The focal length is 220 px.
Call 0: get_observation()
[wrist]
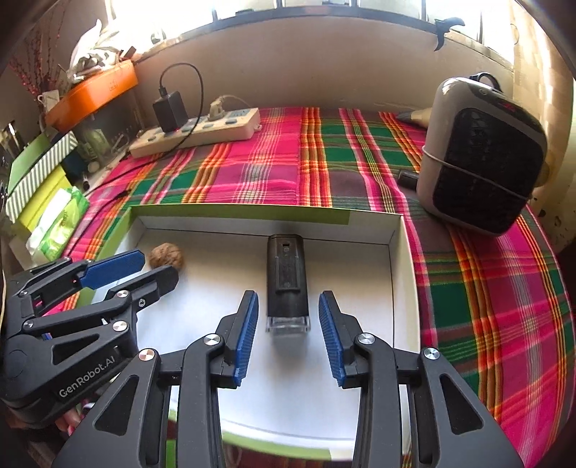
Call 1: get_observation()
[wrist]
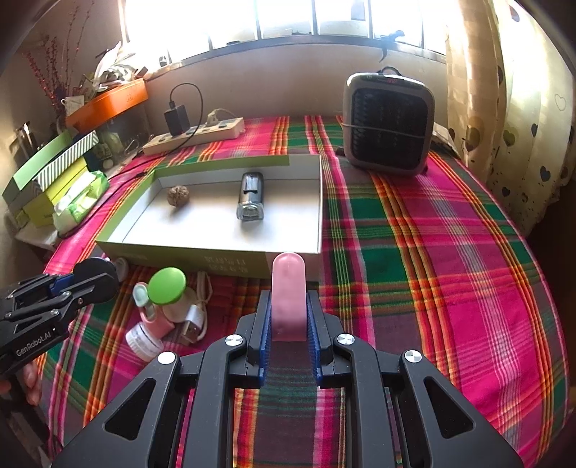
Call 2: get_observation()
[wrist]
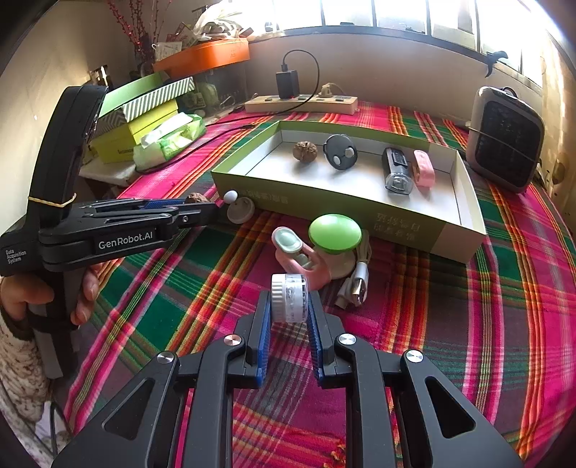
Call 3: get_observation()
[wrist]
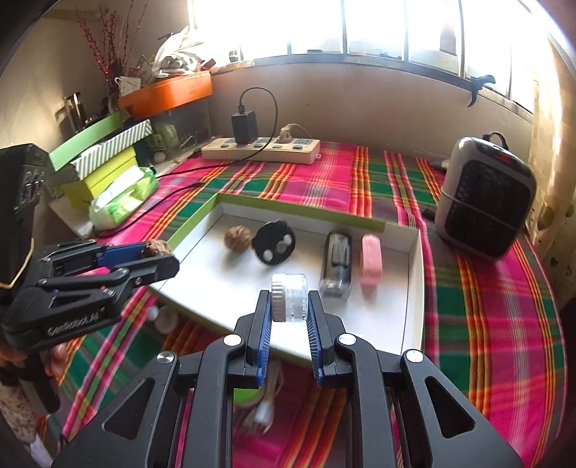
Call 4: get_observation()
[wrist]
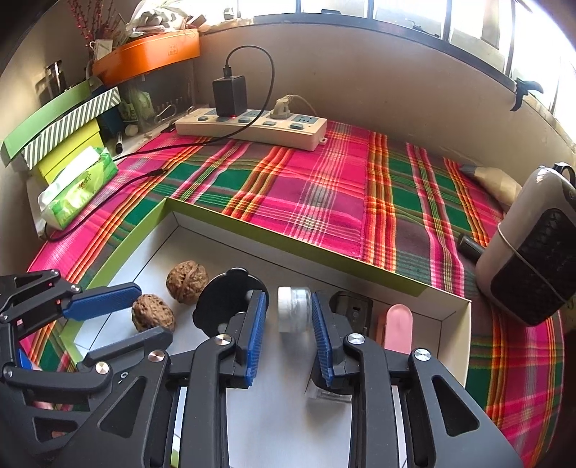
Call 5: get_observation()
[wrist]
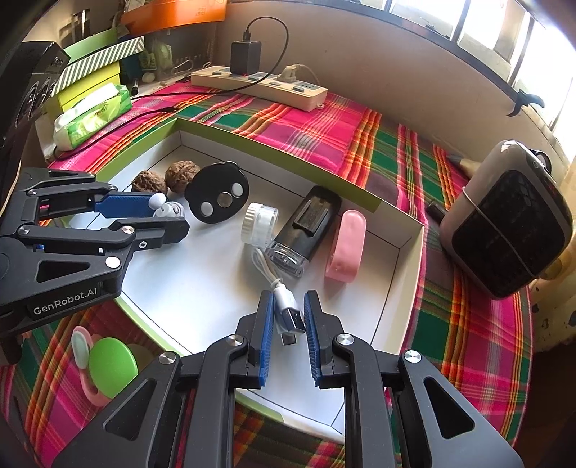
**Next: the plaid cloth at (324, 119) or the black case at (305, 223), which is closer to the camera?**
the black case

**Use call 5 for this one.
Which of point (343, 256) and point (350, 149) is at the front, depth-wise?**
point (343, 256)

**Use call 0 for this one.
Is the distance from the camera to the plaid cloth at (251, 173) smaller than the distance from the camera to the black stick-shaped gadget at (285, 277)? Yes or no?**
no

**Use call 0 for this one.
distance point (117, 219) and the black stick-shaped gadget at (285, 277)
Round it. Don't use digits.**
ten inches

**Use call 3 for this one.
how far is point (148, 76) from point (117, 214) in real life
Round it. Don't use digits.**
fourteen inches

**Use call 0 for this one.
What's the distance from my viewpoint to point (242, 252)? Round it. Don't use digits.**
seven inches

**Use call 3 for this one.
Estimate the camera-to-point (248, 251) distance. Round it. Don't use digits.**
nine inches

